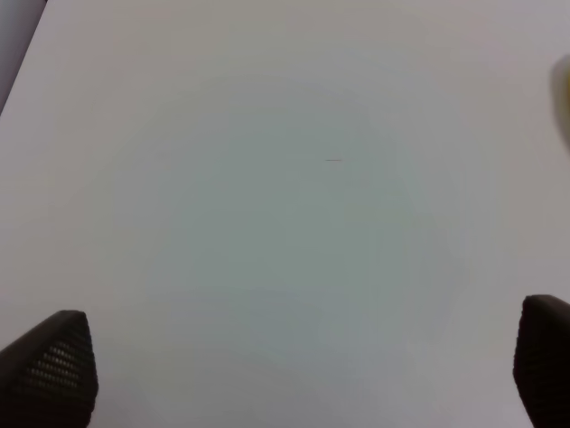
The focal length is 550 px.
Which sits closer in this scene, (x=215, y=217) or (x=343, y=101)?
(x=215, y=217)

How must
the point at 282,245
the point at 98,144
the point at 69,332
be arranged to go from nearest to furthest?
the point at 69,332
the point at 282,245
the point at 98,144

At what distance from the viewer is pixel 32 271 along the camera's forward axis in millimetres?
410

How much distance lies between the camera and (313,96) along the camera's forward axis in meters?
0.495

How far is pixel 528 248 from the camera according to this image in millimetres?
409

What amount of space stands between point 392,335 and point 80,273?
0.752ft

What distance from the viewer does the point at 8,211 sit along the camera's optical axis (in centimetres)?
43.8

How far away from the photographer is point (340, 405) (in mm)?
354

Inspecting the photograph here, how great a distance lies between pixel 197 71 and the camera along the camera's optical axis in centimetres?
51.4

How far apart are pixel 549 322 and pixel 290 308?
0.960ft

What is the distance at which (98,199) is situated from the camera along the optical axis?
443 millimetres

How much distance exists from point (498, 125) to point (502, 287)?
0.499 ft

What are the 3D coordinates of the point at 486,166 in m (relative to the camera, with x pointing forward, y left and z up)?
(0.449, -0.164, 0.039)

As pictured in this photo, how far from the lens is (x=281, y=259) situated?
0.411 meters

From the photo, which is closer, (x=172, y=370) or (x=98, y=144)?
(x=172, y=370)

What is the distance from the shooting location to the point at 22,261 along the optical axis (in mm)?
415

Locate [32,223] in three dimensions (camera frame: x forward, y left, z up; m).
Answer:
(0.432, 0.195, -0.007)

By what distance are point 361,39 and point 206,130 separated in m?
0.179

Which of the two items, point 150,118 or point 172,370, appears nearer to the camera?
point 172,370

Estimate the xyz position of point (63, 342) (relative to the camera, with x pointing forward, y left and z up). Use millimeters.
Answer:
(105, 42, -24)

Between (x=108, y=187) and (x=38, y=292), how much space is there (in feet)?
0.320

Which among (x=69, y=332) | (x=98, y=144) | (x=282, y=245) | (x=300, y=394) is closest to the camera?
(x=69, y=332)

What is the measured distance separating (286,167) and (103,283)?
16.9cm
